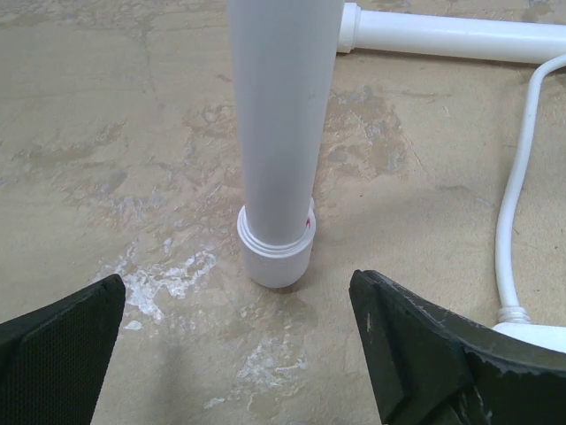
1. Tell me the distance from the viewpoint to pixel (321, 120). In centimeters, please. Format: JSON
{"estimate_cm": 11.9}
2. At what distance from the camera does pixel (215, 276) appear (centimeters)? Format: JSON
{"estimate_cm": 19.9}
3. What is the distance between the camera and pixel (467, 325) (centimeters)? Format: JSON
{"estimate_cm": 9.3}
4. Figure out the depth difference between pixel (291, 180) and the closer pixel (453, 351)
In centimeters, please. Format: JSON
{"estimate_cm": 5.3}
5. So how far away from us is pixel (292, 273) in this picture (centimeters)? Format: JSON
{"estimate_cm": 17.7}
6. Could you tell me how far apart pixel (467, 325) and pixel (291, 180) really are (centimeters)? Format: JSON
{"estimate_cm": 6.7}
